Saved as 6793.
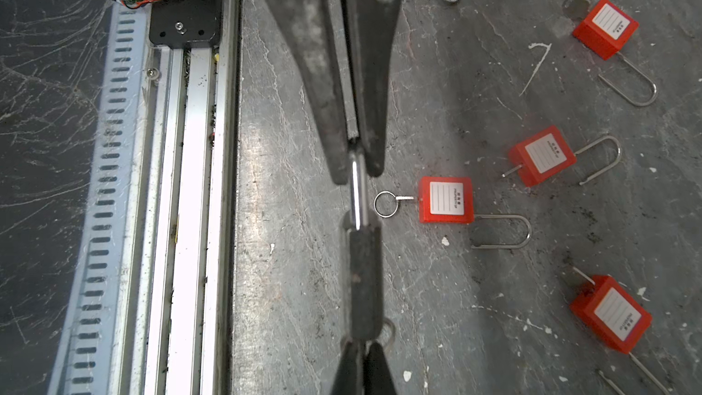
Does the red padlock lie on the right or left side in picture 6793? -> right
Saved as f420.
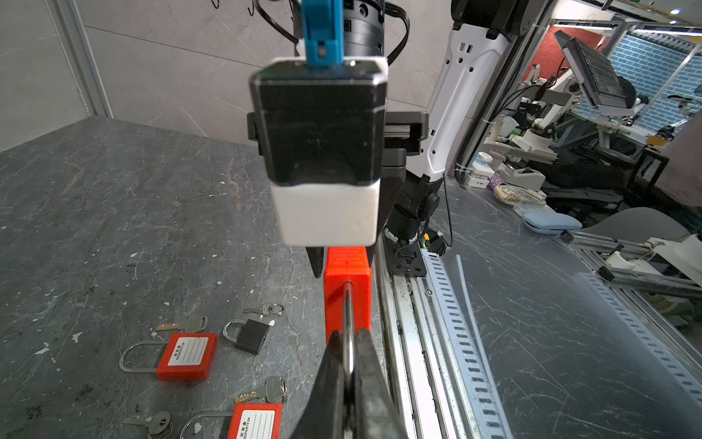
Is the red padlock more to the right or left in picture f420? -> left
